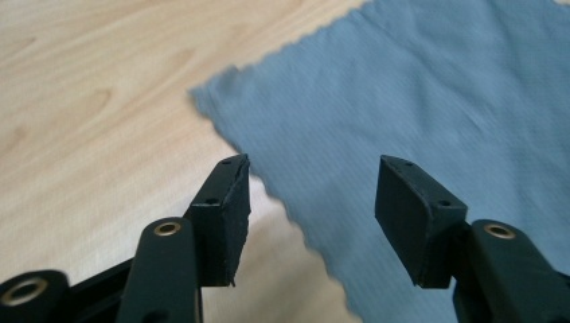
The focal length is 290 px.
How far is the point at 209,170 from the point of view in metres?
0.133

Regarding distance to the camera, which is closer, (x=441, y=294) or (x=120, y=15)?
(x=441, y=294)

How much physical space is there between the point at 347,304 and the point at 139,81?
14.9cm

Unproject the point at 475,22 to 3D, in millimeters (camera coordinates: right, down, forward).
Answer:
(125, -92, 191)

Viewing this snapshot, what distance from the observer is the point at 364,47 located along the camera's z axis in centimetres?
17.5

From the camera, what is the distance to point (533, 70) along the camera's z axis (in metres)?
0.171

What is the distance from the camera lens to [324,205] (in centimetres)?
12.8

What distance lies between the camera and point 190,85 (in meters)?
0.157

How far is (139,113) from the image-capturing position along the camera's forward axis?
0.482ft

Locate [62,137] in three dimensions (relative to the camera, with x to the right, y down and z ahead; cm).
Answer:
(-10.7, -1.1, 13.9)

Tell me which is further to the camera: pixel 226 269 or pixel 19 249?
pixel 19 249

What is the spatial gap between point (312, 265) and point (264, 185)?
0.040m

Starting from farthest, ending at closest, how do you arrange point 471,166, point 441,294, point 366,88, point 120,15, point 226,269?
point 120,15 > point 366,88 > point 471,166 > point 441,294 > point 226,269

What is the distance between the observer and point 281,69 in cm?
16.5

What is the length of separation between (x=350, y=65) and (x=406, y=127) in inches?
1.94

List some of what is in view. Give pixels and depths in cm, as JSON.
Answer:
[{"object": "cloth", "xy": [429, 101], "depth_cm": 15.8}]

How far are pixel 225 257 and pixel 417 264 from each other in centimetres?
4.8

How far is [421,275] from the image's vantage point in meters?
0.071
